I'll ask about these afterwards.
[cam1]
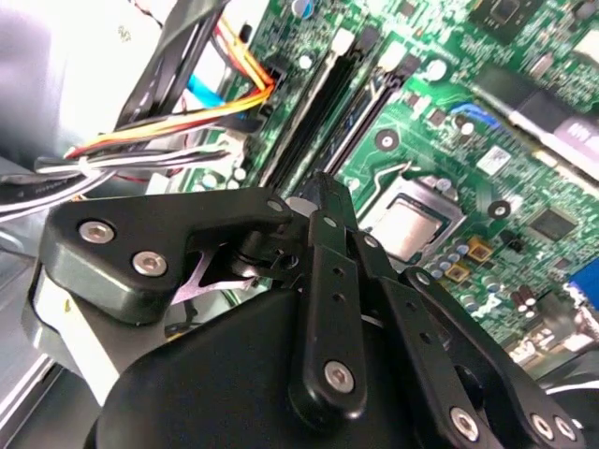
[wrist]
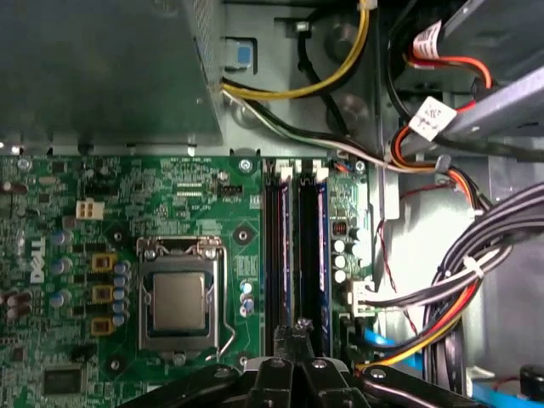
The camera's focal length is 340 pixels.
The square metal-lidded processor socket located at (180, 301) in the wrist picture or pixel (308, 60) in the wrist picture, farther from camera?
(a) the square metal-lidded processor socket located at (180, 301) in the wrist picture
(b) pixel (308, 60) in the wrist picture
b
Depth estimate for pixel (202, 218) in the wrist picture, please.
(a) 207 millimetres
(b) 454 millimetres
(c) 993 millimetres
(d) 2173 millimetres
a
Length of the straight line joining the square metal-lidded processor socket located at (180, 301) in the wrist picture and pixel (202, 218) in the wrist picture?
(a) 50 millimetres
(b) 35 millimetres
a
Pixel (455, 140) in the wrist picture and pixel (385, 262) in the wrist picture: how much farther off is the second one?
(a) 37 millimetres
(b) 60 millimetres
b
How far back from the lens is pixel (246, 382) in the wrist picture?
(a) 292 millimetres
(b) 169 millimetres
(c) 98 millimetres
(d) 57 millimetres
c
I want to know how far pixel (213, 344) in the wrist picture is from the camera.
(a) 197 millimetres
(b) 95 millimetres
a
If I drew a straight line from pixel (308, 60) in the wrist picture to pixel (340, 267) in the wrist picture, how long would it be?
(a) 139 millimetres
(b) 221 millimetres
a
